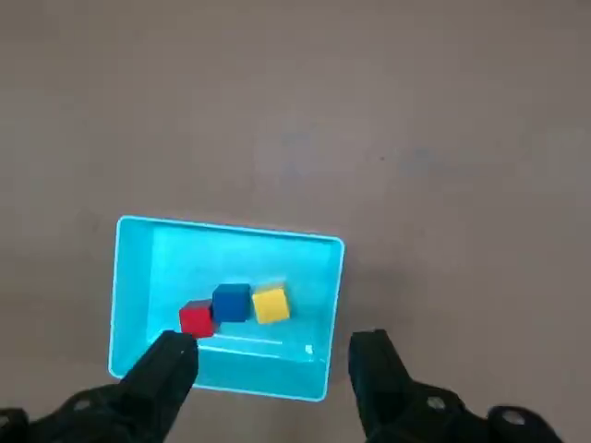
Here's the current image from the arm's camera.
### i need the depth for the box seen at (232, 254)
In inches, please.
23.4

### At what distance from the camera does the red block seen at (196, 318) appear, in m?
0.554

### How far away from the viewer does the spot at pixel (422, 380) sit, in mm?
609

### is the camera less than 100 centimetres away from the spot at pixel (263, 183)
yes

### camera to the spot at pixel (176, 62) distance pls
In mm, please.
571

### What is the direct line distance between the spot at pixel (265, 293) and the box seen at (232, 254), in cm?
9.5

